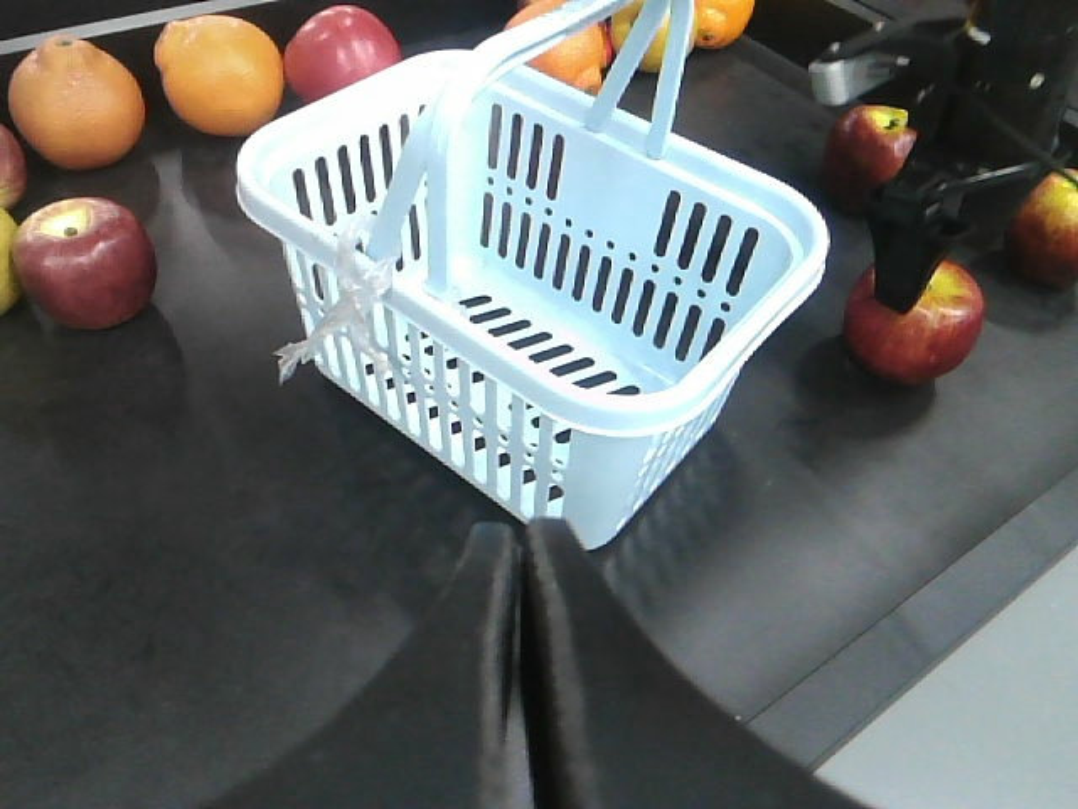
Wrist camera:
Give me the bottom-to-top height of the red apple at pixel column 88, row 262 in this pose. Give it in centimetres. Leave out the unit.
6.5
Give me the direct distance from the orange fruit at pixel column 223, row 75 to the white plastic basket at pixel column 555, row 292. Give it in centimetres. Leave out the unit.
31.3
